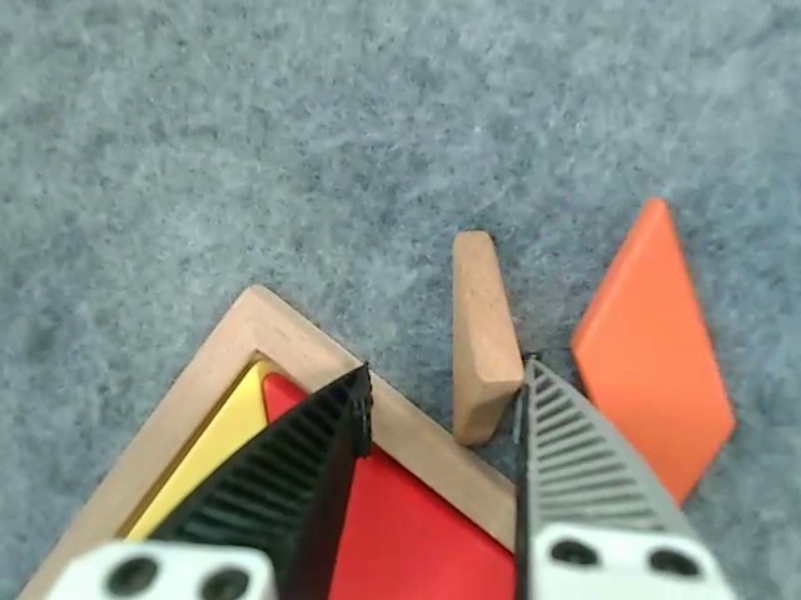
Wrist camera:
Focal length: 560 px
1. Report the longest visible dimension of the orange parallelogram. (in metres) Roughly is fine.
0.05 m.
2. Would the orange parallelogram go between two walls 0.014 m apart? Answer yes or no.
No.
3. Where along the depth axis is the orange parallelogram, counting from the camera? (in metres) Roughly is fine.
0.11 m.
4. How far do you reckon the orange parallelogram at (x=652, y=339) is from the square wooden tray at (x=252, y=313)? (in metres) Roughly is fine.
0.08 m.
